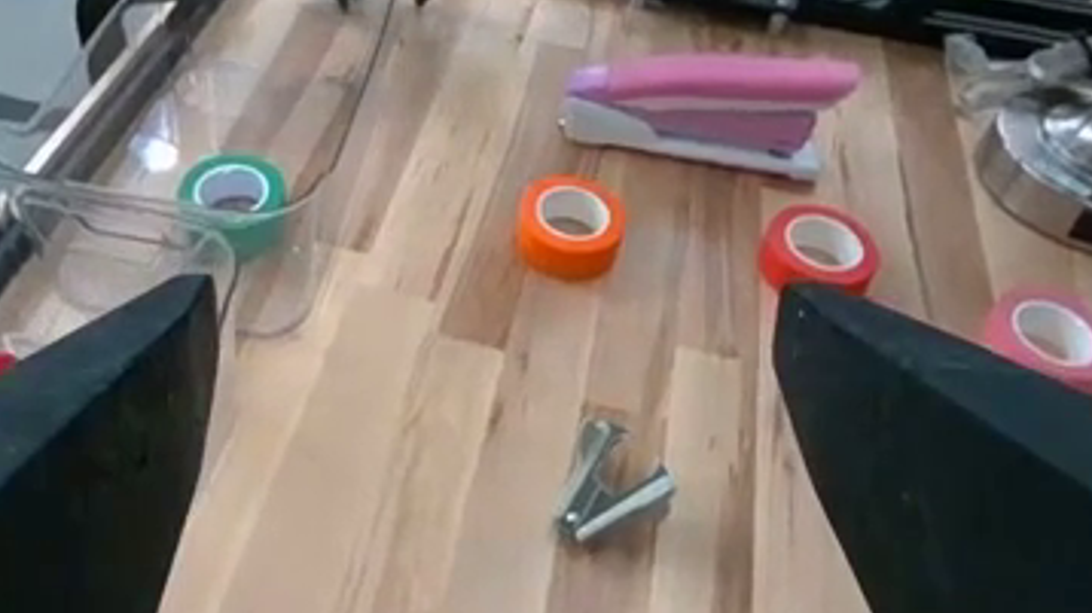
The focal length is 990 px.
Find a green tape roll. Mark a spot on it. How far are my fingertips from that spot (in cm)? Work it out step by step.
Where the fingertips would meet: at (503, 342), depth: about 11.0 cm
Green tape roll: at (233, 181), depth: about 58.3 cm
Ahead = object depth - fingertip depth = 58.3 - 11.0 = 47.3 cm
Right of the fingertips: about -11.5 cm
Down from the fingertips: about -1.2 cm
Straight-line distance = sqrt(ahead^2 + right^2 + down^2) = sqrt(47.3^2 + (-11.5)^2 + (-1.2)^2) = 48.7 cm
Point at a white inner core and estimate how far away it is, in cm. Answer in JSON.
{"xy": [1047, 324], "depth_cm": 52.7}
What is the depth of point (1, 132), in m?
1.943
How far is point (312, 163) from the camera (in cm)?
63.4
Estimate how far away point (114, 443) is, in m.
0.077
